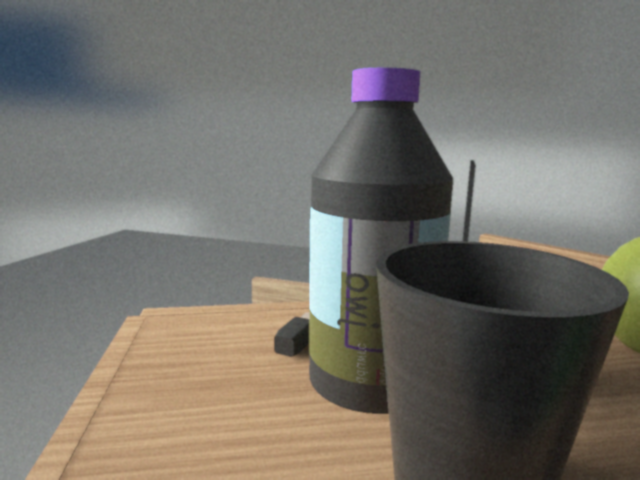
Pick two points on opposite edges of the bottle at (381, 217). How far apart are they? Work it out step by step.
Real span ≈ 15.3 cm
Endpoints: (378, 413), (384, 68)
Apparent span = √((384 - 378)² + (413 - 68)²) = 345 px
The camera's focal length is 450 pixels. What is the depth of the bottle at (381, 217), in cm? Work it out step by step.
Depth = focal length × real span / apparent span = 450 × 15.3 / 345 = 20.0 cm
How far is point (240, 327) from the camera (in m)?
0.291
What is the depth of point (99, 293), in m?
3.732
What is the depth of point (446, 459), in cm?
12.9
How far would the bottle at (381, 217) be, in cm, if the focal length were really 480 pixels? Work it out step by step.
Depth = focal length × real span / apparent span = 480 × 15.3 / 345 = 21.3 cm
